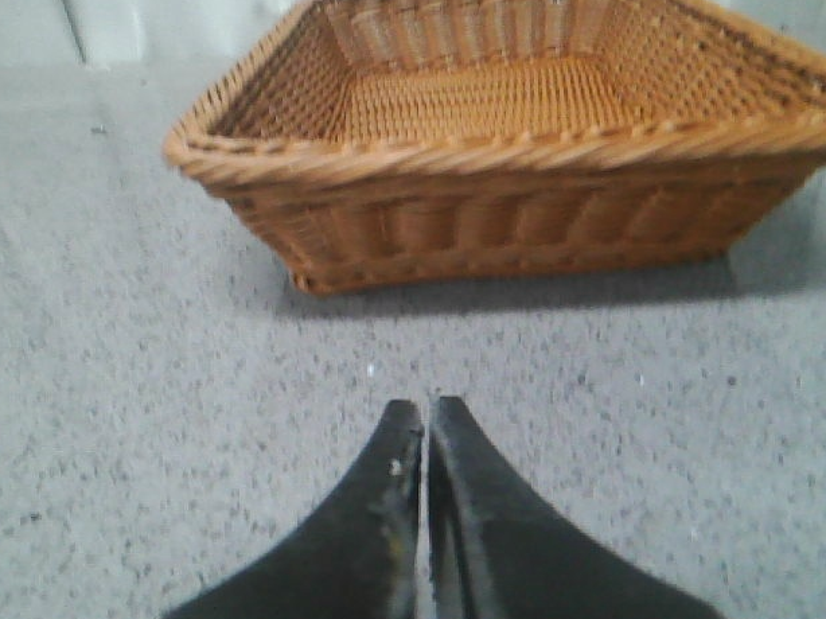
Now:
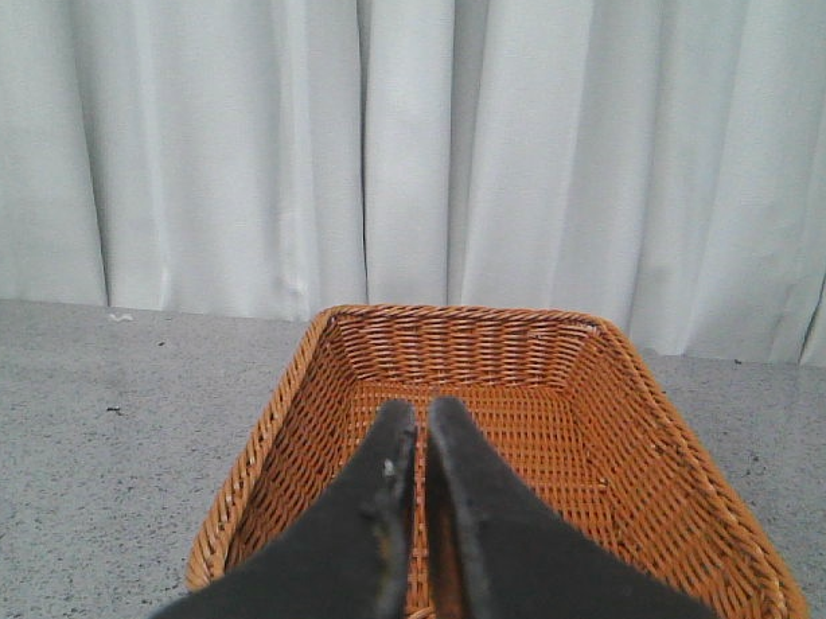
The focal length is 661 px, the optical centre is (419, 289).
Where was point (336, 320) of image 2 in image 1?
[322, 9]
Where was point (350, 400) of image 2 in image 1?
[349, 91]
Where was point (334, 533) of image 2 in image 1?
on the gripper
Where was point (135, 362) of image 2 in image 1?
[117, 98]
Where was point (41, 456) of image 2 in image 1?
[27, 170]
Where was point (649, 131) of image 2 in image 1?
out of view
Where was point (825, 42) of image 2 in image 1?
out of view
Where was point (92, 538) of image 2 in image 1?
[88, 217]
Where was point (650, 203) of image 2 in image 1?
out of view
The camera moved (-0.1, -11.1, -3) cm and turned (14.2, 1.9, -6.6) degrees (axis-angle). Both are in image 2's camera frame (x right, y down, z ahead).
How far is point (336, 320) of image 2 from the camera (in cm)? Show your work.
Same point in image 1: (322, 9)
Lens distortion: small
Corrected for the turn = (322, 9) rotated by (-14.2, -1.9, 6.6) degrees = (329, 176)
Shift in y = 176 - 320 = -144 px
Pixels from centre = 176 - 289 = -113 px
Depth = (focal length * move down - pixels from centre * move ahead) / shift = (661 * (-11.1) - (-113) * (-3)) / (-144) = (-7337.1 - 339) / (-144) = -7676.1 / (-144) = 53.3 cm
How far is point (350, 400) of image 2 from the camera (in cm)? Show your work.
Same point in image 1: (349, 91)
Lens distortion: small
Corrected for the turn = (349, 91) rotated by (-14.2, -1.9, 6.6) degrees = (343, 252)
Shift in y = 252 - 400 = -148 px
Pixels from centre = 252 - 289 = -37 px
Depth = (focal length * move down - pixels from centre * move ahead) / shift = (661 * (-11.1) - (-37) * (-3)) / (-148) = (-7337.1 - 111) / (-148) = -7448.1 / (-148) = 50.3 cm
